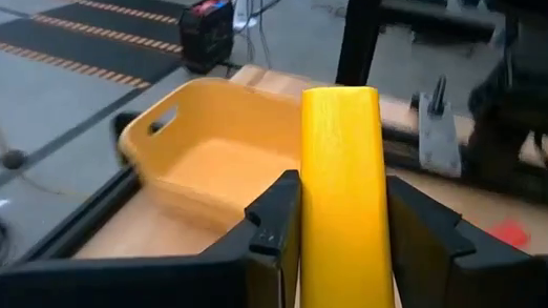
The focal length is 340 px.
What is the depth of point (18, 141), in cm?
155.5
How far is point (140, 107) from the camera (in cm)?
188.5
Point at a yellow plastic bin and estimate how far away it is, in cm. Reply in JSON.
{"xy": [209, 162], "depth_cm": 38.5}
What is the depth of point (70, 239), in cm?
28.1
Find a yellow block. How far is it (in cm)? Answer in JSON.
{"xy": [346, 273], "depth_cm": 9.0}
